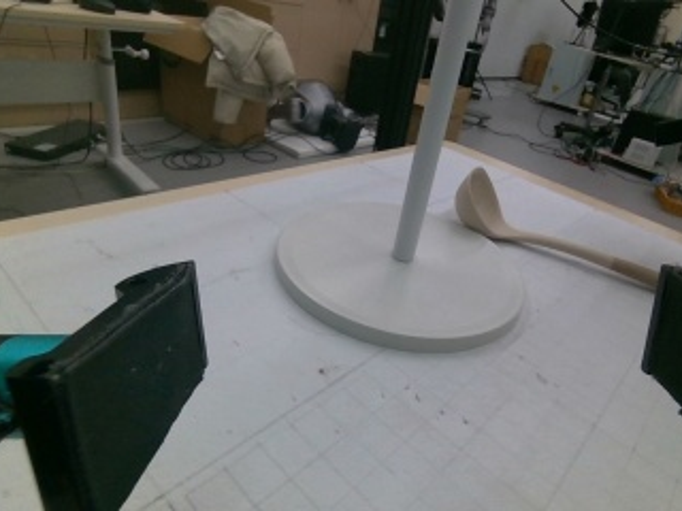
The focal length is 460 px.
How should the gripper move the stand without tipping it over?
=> Grip the pole low down near its base, keep it upright and move it slowly.
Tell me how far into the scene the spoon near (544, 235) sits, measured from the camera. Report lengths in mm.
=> About 463 millimeters
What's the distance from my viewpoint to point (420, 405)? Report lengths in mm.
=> About 263 millimeters
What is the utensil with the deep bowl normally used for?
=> Scooping and serving soup
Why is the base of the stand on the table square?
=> The base of the stand isn't square; it is a round disc.
